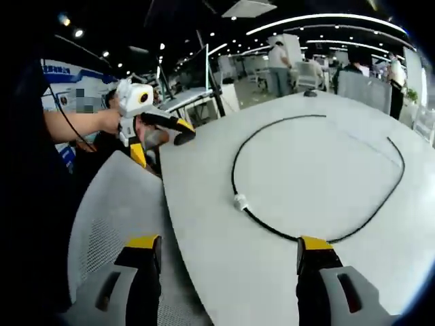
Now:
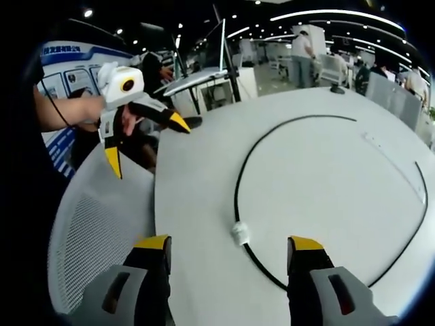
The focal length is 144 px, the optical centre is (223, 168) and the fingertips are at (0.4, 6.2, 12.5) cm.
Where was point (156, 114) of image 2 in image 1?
[165, 120]
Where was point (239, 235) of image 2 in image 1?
[239, 203]
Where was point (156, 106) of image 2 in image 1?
[164, 115]
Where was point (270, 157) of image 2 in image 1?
[257, 153]
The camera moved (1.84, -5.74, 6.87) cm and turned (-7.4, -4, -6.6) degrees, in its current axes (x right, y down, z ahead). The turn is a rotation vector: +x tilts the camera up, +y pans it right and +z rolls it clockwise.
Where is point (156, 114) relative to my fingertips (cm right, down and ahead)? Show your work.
In image 1: (165, 120)
Lens distortion: too large to triangulate
Depth by eye ≈ 23.3 cm
Right of the camera ≈ -12.5 cm
Down from the camera ≈ -10.2 cm
Offset = (right, down, depth) - fingertips = (-12.5, -10.2, 23.3) - (0.4, 6.2, 12.5) = (-12.9, -16.4, 10.8) cm
Would closing now pinch that exact spot? no
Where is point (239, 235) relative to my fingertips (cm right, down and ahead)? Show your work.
In image 1: (239, 203)
Lens distortion: too large to triangulate
Depth by eye ≈ 17.9 cm
Right of the camera ≈ 2.2 cm
Down from the camera ≈ 9.1 cm
Offset = (right, down, depth) - fingertips = (2.2, 9.1, 17.9) - (0.4, 6.2, 12.5) = (1.8, 2.9, 5.4) cm
Would closing now pinch that exact spot? no
